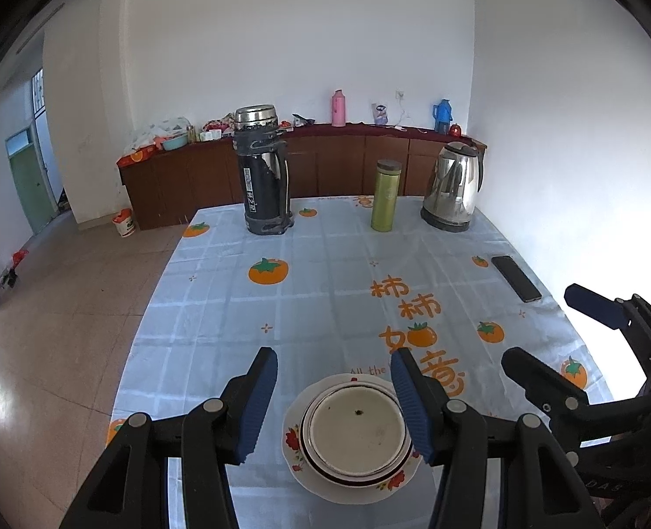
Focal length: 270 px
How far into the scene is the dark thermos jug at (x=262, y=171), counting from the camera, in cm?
60.1 cm from the camera.

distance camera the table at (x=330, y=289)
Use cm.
Somewhere near 53.7 cm.

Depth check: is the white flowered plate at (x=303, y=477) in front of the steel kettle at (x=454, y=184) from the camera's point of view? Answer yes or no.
yes

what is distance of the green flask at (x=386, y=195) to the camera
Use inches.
Roughly 25.7 in from the viewpoint.

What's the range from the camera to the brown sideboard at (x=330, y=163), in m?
The depth is 2.282 m.

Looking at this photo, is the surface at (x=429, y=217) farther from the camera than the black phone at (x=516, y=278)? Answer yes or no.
yes

